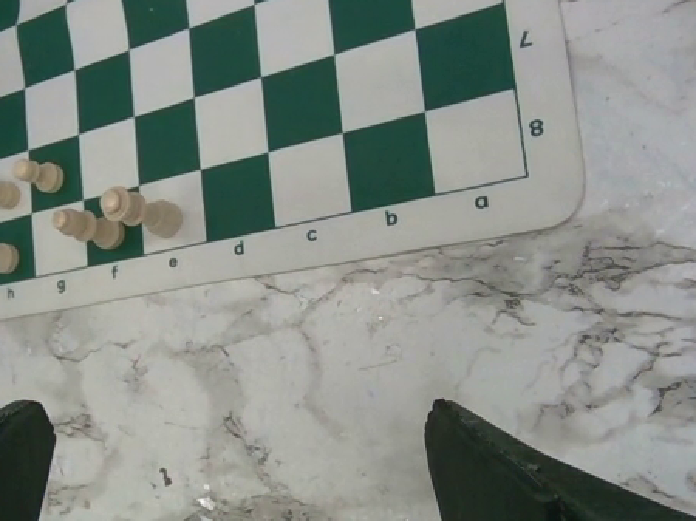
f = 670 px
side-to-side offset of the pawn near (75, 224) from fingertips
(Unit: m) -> Looks like 0.083 m to the left.
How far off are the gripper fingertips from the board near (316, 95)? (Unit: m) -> It's 0.206 m.
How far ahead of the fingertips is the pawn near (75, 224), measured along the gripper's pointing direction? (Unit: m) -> I'd say 0.166 m.
